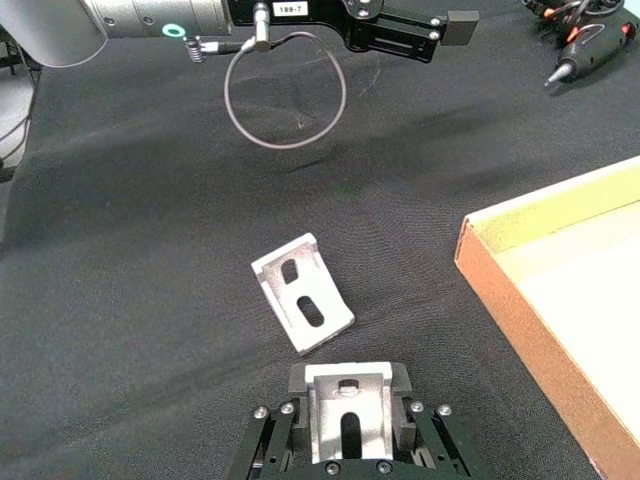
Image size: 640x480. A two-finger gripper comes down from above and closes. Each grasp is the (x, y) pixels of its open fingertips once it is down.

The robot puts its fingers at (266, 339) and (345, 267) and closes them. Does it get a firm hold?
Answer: Yes

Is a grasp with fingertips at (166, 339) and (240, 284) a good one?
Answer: No

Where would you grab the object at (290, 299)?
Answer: [[255, 323], [345, 270]]

